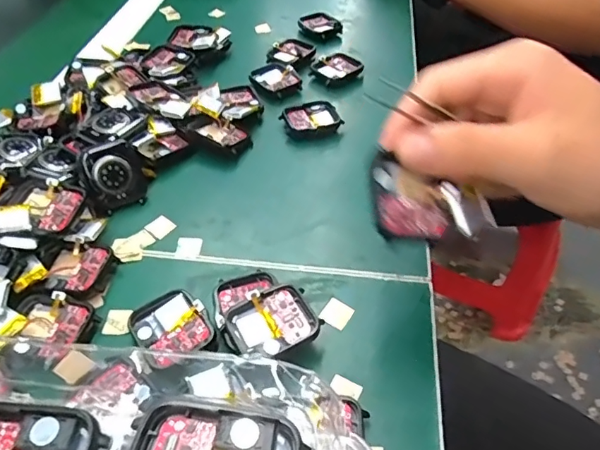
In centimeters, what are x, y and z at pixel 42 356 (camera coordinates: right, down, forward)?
(-13.4, 6.8, 24.7)

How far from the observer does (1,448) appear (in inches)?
5.06

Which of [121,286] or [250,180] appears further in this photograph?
[250,180]

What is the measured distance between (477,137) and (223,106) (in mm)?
246

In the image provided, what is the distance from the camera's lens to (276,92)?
0.42m

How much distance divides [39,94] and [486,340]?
0.98 metres

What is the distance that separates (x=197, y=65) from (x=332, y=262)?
0.25 meters

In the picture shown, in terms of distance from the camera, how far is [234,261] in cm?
29.6

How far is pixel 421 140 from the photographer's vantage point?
0.21 meters

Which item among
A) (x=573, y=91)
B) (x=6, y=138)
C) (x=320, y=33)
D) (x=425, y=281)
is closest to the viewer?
(x=573, y=91)

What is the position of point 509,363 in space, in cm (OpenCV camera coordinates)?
(44.5, 29.5, 101.1)

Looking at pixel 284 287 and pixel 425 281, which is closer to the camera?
pixel 284 287

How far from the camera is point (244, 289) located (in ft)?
0.87

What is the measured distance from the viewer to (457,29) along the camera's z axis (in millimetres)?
634

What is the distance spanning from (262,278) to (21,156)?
19.9 cm

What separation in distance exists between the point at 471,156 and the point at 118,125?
0.807 ft

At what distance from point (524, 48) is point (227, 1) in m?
0.47

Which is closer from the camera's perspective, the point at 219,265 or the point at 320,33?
the point at 219,265

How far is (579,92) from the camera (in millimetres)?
206

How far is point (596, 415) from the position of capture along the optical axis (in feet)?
3.07

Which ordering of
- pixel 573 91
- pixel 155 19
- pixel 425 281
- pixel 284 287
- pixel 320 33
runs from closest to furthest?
pixel 573 91 → pixel 284 287 → pixel 425 281 → pixel 320 33 → pixel 155 19

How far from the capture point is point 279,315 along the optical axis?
0.25 metres

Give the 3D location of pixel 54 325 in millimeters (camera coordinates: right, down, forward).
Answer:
(-133, 54, 258)
